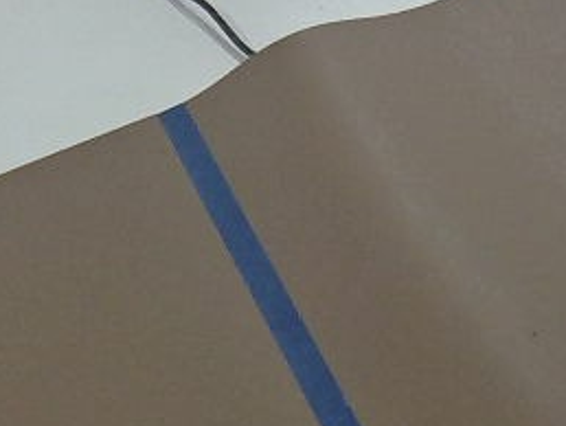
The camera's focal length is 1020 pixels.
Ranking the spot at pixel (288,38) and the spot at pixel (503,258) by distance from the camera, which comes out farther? The spot at pixel (288,38)
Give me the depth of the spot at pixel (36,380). 303 millimeters
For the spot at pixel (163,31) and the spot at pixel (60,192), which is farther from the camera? The spot at pixel (163,31)
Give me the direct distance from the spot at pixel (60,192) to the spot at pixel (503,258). 146 millimeters
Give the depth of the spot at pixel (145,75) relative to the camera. 514 millimeters
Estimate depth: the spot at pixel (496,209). 325 millimeters
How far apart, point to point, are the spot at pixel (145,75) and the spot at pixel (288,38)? 166 millimeters
